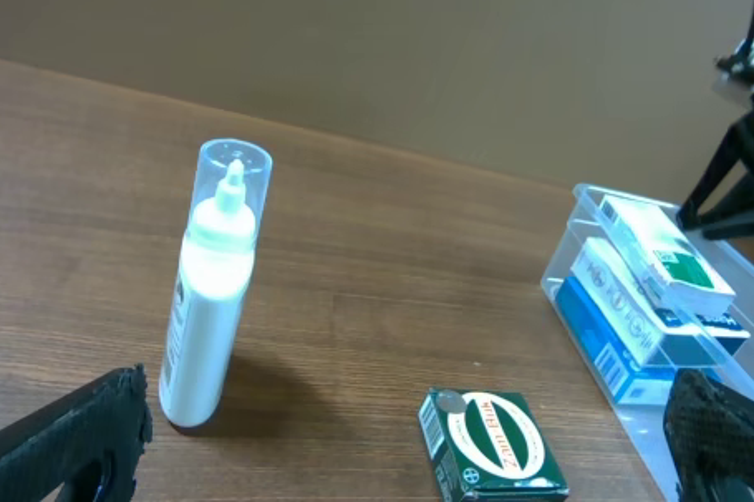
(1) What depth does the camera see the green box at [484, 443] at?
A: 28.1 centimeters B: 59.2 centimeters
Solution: A
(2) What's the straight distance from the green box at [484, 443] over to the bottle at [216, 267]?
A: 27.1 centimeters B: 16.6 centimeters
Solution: B
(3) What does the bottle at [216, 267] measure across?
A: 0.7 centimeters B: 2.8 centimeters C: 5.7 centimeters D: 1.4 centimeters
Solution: B
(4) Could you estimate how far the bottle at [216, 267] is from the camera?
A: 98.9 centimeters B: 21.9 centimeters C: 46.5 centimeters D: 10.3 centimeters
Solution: B
